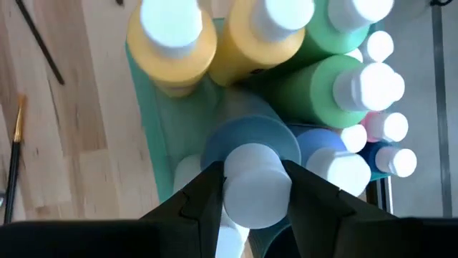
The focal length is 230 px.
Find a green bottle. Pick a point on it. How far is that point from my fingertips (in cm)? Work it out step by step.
Where the fingertips would meet: pixel (255, 169), depth ≈ 10.9 cm
Green bottle: pixel (326, 95), depth ≈ 14.8 cm
Ahead = object depth - fingertip depth = 14.8 - 10.9 = 3.9 cm
Right of the fingertips ≈ 4.9 cm
Down from the fingertips ≈ -4.0 cm
Straight-line distance = √(ahead² + right² + down²) = √(3.9² + 4.9² + (-4.0)²) = 7.4 cm
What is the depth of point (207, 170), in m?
0.093
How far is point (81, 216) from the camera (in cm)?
25.1
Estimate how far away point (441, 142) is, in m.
1.464
